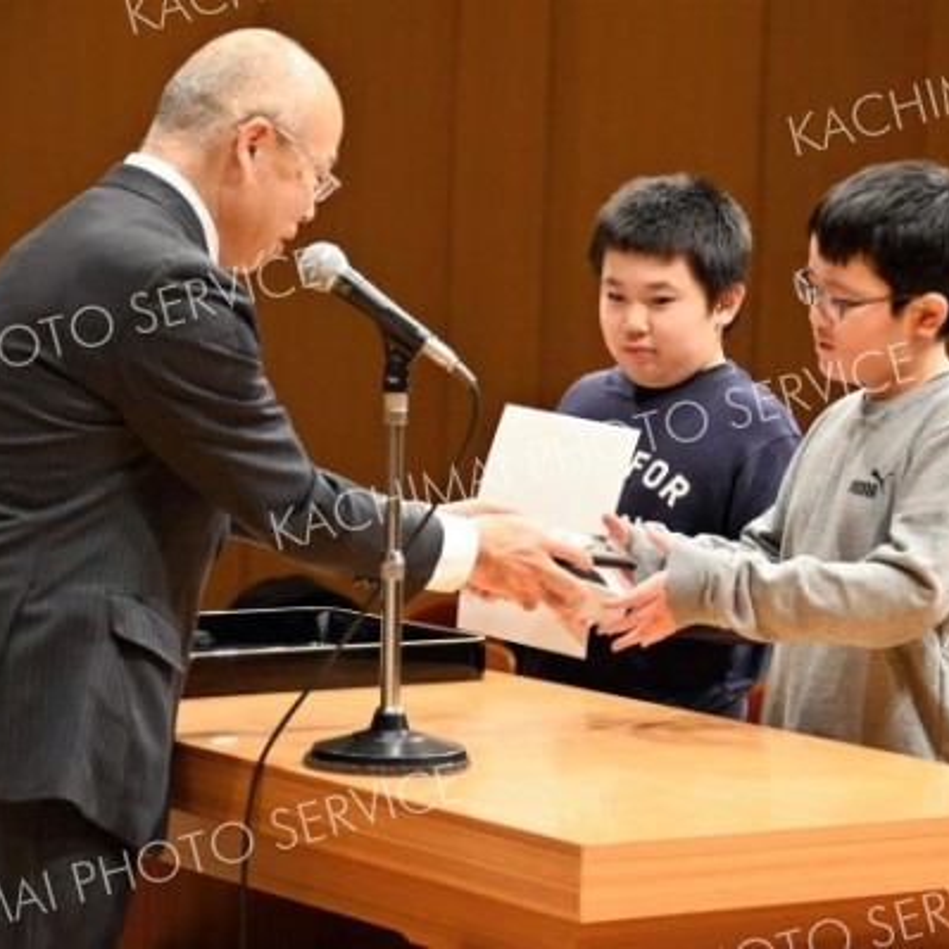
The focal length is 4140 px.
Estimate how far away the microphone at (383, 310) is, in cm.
424.5
